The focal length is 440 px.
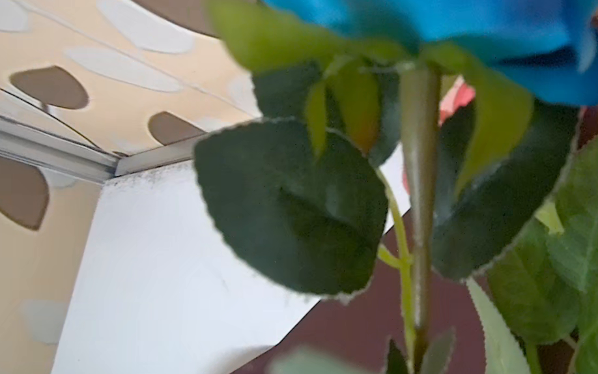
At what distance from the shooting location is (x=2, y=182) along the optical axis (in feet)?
2.045

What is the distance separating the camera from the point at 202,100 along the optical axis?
40.6cm

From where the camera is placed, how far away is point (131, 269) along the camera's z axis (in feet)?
1.559

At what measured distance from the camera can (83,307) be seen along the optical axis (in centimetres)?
54.6

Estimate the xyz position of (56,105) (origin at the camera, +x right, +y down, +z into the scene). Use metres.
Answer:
(-0.222, -0.071, 0.515)

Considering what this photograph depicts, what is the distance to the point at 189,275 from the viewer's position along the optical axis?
1.262 ft

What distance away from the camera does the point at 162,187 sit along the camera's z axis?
477 mm

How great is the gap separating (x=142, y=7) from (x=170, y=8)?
0.018 metres

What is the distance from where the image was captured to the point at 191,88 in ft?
1.276

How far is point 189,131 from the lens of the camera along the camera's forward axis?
488mm

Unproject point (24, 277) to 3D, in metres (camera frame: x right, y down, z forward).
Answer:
(-0.309, 0.105, 0.623)

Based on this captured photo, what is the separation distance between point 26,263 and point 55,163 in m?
0.117

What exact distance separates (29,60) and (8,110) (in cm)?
17.5

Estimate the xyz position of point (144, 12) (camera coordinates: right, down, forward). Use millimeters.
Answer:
(-85, -96, 305)

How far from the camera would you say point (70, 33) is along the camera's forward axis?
35.5 centimetres
